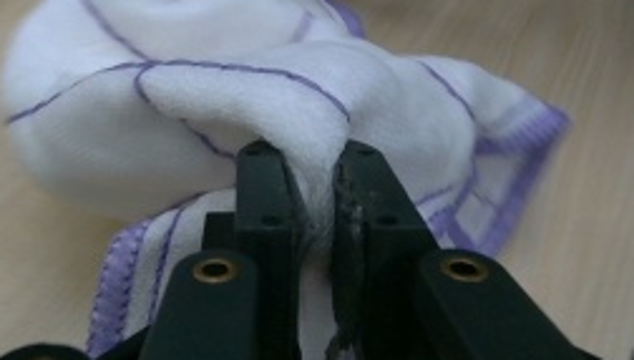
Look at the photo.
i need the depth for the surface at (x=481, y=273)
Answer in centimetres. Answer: 7.2
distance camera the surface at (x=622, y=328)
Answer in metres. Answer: 0.179
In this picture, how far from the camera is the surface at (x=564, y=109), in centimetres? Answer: 23.8
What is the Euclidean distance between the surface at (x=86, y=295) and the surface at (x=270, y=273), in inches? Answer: 3.9
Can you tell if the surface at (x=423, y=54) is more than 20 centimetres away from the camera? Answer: Yes.
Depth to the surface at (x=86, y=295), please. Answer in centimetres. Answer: 15.4
